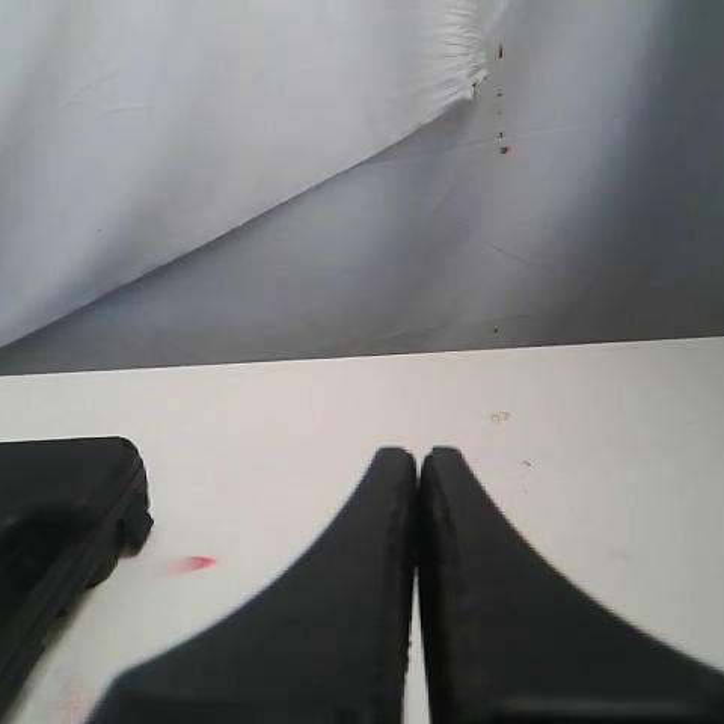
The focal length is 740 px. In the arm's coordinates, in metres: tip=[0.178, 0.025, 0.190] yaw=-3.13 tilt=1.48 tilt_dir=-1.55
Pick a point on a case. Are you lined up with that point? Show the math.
Case: pixel (15, 536)
Going straight down, the gripper lands: below the picture
Offset right in the picture ~ -0.229 m
Offset up in the picture ~ 0.236 m
Picture right, in the arm's axes = (cos(yaw), sin(yaw)) = (cos(-3.13), sin(-3.13)) = (-1.000, -0.012)
Picture up, in the arm's axes = (-sin(yaw), cos(yaw)) = (0.012, -1.000)
Move = offset right * picture right + offset up * picture up = -0.229 * (-1.000, -0.012) + 0.236 * (0.012, -1.000) = (0.232, -0.233) m
Goal = tip + move = (0.178, 0.025) + (0.232, -0.233) = (0.410, -0.208) m
Distance to move = sqrt(0.232**2 + (-0.233)**2) = 0.329 m
Lined up (within 0.02 m)? 0.329 >= 0.02, so no
